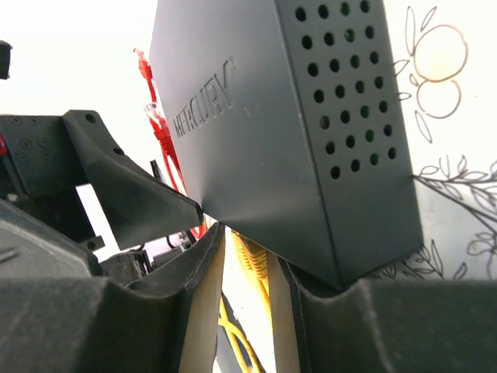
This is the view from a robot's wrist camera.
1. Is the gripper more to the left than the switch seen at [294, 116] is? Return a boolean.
true
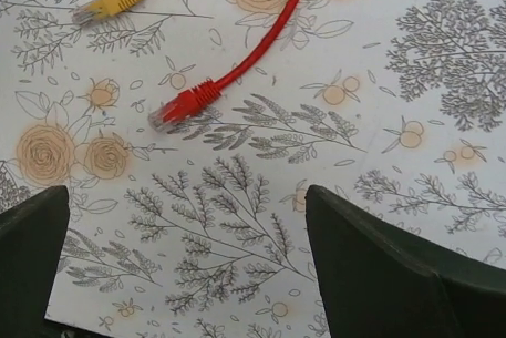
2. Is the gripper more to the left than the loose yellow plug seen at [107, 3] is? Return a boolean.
false
